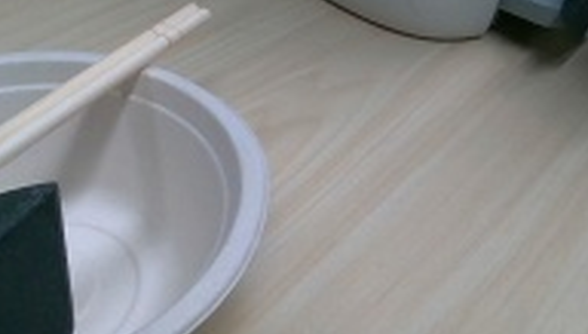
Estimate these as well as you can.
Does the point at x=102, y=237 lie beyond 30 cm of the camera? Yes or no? no
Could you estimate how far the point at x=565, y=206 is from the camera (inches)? 9.8
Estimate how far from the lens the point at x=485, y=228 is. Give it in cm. 23.8
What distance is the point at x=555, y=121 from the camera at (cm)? 29.2
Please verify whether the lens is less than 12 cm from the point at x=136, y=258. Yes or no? no
